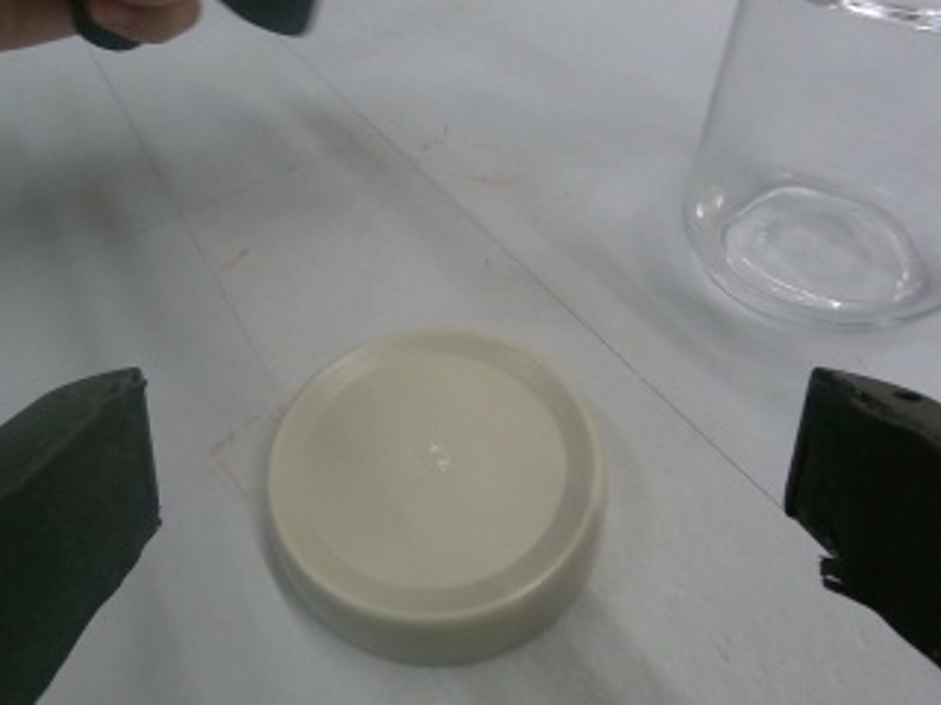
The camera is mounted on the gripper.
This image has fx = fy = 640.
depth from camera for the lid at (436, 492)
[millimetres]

147

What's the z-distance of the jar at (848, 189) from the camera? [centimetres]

21.6

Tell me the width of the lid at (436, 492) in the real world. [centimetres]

7.8

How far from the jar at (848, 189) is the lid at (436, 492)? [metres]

0.181

